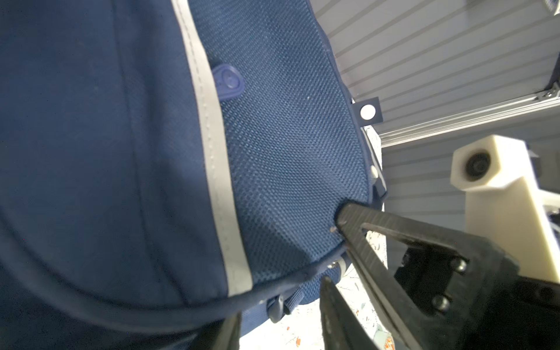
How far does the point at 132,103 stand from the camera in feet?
0.21

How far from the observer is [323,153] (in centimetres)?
11.8

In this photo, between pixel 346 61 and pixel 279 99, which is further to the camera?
pixel 346 61

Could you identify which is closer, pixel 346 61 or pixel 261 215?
pixel 261 215

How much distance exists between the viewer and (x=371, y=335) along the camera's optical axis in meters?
0.46

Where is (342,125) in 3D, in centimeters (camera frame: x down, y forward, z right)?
(-2.9, 12.2, 3.9)

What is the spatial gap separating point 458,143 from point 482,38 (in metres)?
0.31

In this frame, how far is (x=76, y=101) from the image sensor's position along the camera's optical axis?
5.6cm

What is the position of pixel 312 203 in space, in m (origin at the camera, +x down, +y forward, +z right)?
(0.015, 0.110, 0.018)

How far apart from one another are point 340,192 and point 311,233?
0.03 metres

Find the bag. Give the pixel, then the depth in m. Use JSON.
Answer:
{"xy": [121, 151], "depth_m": 0.060}

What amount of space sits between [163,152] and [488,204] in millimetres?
190

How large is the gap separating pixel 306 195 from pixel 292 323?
262 millimetres

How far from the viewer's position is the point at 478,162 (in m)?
0.13

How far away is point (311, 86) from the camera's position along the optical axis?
117mm

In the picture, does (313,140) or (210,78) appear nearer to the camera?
(210,78)

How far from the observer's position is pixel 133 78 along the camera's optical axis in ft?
0.21

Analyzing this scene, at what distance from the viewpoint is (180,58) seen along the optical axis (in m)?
0.07
